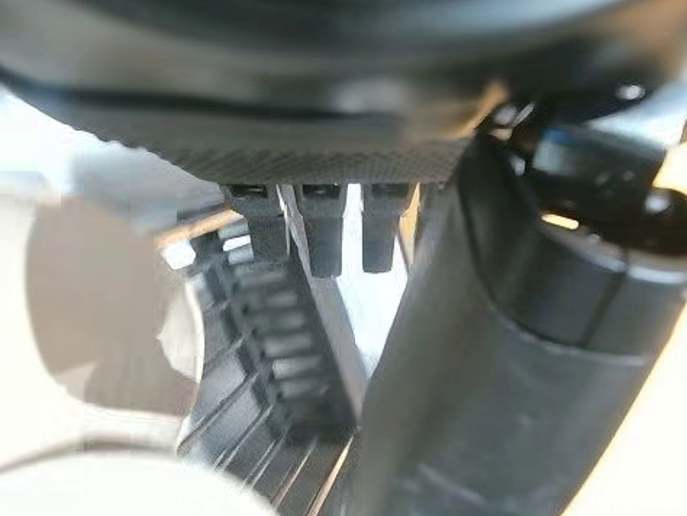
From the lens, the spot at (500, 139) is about 56 mm away.
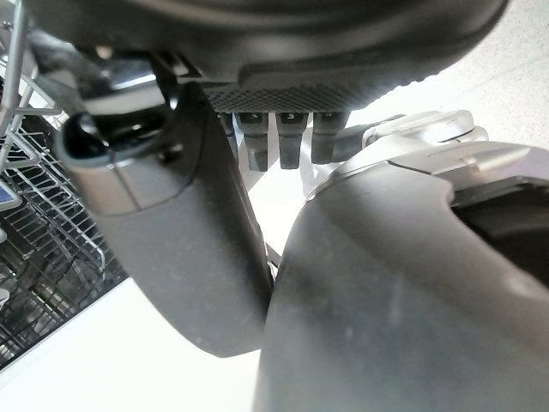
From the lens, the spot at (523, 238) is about 60 mm away.
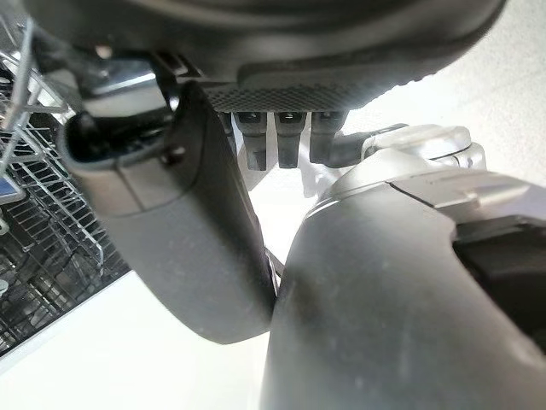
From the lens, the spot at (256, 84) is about 60 mm away.
